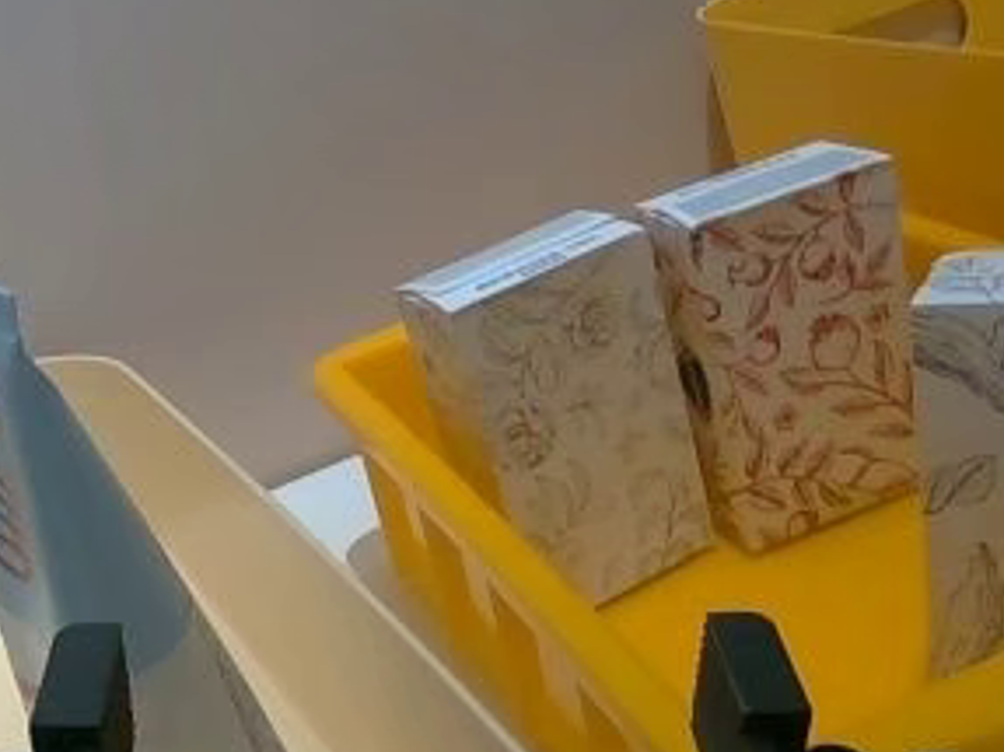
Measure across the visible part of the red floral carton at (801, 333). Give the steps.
Physical size ≈ 10.3 cm
Opposite edges: (761, 163), (844, 517)
Size in pixels = √((844 − 761)² + (517 − 163)²) = 364 px
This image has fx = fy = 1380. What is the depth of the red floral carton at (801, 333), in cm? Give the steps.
Distance = focal length × physical size / size in pixels = 1380 × 10.3 / 364 = 39.0 cm
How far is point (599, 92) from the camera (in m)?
0.519
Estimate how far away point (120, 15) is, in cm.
44.8
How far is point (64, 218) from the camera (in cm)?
46.2
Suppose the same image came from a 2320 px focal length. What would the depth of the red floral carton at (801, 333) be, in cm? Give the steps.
Distance = focal length × physical size / size in pixels = 2320 × 10.3 / 364 = 65.6 cm
